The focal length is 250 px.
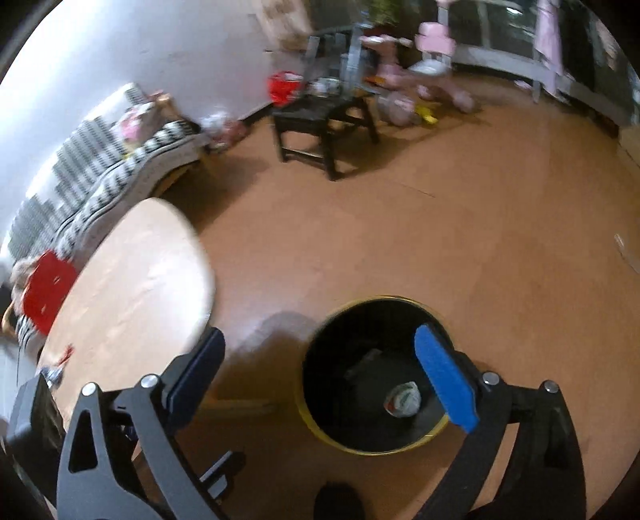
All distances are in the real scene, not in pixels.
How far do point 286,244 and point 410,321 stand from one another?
575mm

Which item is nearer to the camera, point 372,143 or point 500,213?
point 500,213

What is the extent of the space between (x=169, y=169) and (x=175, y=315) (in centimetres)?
100.5

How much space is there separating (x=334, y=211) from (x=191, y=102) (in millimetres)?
1522

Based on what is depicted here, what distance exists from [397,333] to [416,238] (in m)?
0.373

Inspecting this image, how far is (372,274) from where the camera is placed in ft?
2.320

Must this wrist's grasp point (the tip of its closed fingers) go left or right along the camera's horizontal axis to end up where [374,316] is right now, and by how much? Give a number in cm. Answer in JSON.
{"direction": "right", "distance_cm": 9.4}

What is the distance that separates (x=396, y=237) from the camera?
75.7cm

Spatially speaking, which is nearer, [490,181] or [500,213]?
[500,213]

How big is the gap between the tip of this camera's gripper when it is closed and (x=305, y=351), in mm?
255

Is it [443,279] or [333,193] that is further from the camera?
[333,193]

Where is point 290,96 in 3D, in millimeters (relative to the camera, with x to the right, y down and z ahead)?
(-268, -1430, 1761)

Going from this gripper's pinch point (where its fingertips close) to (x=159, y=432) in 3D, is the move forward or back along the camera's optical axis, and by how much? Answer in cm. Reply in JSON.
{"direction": "back", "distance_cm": 8.5}

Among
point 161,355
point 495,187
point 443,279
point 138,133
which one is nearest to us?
point 161,355

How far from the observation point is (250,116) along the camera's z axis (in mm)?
1783

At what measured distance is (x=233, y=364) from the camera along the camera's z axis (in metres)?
0.664

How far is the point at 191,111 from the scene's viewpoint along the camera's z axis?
1411 mm

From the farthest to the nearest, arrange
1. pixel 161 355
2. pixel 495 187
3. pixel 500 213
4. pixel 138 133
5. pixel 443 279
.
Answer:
pixel 138 133, pixel 495 187, pixel 500 213, pixel 443 279, pixel 161 355

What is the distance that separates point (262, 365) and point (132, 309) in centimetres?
45.6

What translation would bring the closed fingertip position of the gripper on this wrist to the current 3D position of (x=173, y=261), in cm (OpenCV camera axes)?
(-19.4, -3.7, 15.2)

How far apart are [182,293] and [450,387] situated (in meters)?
0.265

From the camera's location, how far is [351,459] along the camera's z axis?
0.439m

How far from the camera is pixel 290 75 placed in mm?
1718

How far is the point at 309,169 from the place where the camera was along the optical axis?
112.1cm

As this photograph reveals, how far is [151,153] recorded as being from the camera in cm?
82.6

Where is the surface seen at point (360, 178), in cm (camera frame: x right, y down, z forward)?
(16.4, -34.6, 97.0)

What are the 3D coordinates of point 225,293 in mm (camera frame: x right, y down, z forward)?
(-345, 111, 831)
